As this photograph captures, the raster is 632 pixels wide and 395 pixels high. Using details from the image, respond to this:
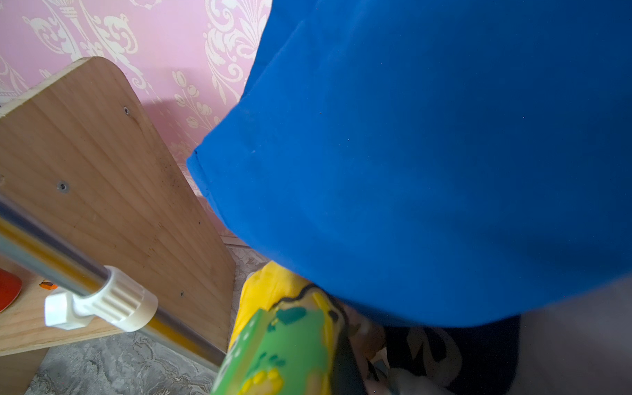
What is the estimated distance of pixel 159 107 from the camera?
42.8 centimetres

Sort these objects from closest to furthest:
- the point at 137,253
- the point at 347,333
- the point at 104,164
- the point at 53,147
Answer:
the point at 347,333
the point at 53,147
the point at 104,164
the point at 137,253

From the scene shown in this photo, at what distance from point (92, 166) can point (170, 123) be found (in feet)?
0.795

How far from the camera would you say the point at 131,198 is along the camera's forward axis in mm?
284

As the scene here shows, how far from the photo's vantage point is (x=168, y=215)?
1.159 feet

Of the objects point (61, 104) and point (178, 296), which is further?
point (178, 296)

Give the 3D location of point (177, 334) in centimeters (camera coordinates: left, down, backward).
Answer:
(12.6, 11.7, -21.8)

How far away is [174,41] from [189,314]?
0.384 metres

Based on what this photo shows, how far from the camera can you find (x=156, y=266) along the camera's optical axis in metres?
0.312

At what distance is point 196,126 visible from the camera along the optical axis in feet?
1.455

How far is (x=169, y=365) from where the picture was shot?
1.602 ft

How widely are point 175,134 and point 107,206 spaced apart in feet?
0.843

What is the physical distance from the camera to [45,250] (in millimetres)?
129

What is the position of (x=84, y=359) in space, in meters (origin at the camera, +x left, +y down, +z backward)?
(0.482, 0.315, -0.506)

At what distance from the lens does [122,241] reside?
0.858 ft

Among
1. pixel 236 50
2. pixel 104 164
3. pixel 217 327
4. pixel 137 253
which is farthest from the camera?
pixel 217 327

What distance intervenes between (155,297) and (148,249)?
130 millimetres

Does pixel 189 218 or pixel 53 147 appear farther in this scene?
pixel 189 218

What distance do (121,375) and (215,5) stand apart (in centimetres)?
64.6

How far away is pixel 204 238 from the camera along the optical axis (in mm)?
459

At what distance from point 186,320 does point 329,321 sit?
38.3 centimetres

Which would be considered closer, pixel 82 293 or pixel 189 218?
pixel 82 293

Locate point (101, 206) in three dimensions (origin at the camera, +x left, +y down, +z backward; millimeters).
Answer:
(216, 8, -241)
